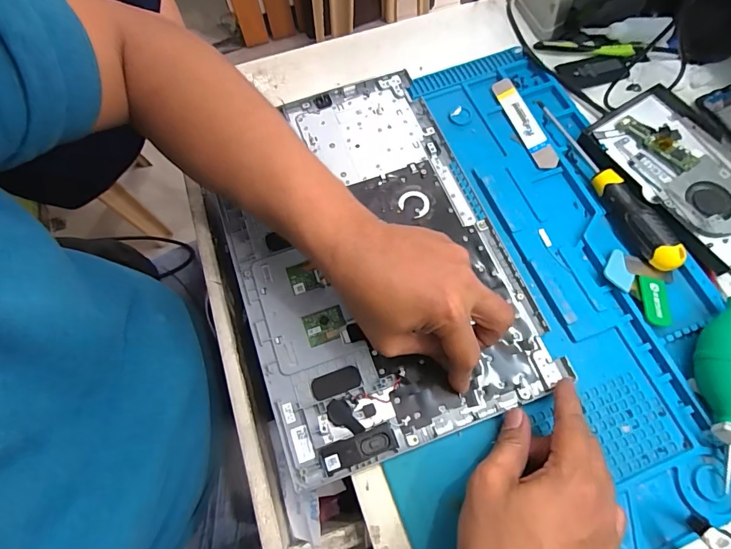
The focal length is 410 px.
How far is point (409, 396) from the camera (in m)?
0.384
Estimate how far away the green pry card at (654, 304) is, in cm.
35.8
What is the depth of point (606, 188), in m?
0.386
